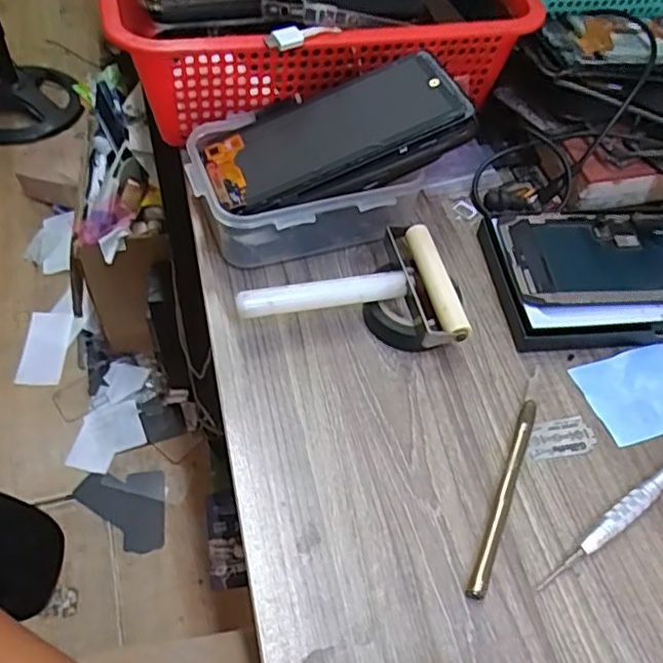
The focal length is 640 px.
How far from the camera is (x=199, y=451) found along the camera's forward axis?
1.12 metres

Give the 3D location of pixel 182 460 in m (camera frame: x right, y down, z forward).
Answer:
(-0.260, 0.224, 1.113)

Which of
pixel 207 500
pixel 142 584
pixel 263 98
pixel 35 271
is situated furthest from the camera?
pixel 35 271

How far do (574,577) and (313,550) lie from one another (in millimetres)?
125

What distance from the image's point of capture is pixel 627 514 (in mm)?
318

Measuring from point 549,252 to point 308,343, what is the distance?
0.544ft

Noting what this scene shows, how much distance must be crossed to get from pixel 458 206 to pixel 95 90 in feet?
2.85

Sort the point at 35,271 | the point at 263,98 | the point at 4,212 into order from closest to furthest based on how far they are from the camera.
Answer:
the point at 263,98 < the point at 35,271 < the point at 4,212

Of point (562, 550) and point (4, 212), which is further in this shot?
point (4, 212)

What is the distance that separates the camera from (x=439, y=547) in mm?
310

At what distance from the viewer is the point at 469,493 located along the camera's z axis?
1.073 feet

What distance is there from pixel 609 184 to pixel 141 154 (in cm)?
80.7

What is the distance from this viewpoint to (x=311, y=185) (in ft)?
1.22

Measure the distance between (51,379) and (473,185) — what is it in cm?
95.9

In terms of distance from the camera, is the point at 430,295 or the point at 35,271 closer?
the point at 430,295

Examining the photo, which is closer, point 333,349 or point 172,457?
point 333,349

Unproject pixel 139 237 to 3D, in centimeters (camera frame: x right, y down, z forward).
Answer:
(-29.4, -14.4, 97.8)

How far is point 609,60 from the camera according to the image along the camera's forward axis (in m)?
0.44

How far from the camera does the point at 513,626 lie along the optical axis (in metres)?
0.29

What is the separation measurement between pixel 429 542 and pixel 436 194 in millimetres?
245

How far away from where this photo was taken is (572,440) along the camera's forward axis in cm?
35.0

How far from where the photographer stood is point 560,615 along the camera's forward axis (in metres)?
0.30

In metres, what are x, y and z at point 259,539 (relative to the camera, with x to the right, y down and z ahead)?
(-0.035, 0.099, 0.306)
